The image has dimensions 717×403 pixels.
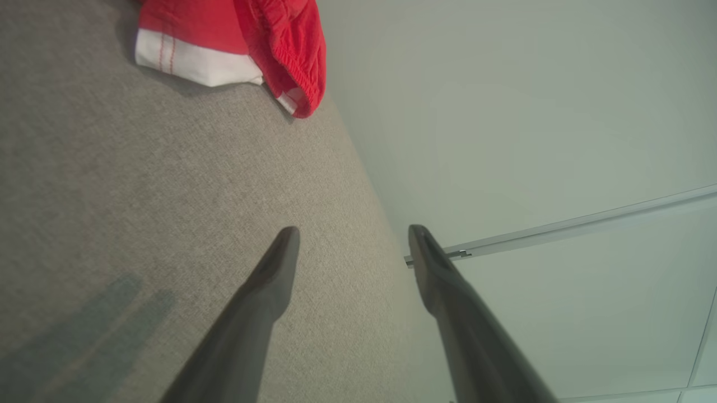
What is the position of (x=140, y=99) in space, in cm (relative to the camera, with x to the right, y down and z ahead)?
(-11.3, -5.9, 13.9)

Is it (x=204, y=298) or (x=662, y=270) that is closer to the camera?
(x=204, y=298)

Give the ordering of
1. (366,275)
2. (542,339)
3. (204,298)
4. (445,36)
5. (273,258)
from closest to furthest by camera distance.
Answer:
(273,258), (204,298), (366,275), (445,36), (542,339)

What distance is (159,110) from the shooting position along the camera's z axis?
147mm

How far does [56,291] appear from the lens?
101 mm

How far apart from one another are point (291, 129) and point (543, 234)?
0.819 meters

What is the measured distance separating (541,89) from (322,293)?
0.705 m

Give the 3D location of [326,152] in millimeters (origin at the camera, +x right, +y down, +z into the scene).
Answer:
(-37, -73, 326)

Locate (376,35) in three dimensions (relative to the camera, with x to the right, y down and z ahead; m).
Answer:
(0.044, -0.421, 0.641)

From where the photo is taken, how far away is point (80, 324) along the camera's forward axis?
0.105 meters

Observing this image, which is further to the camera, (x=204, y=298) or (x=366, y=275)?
(x=366, y=275)

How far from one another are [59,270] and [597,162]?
3.117 feet

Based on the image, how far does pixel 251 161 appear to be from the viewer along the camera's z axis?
0.657 ft

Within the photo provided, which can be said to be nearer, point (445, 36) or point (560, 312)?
point (445, 36)

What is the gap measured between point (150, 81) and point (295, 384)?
0.699 ft

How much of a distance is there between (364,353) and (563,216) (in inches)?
30.83

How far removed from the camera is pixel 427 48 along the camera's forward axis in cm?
63.6

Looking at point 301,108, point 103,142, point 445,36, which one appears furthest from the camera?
point 445,36

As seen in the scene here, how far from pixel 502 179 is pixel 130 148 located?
826mm

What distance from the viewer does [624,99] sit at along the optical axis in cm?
60.0

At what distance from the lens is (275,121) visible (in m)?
0.241

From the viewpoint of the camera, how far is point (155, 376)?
0.125 m

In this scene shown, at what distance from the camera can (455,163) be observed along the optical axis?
2.543 feet
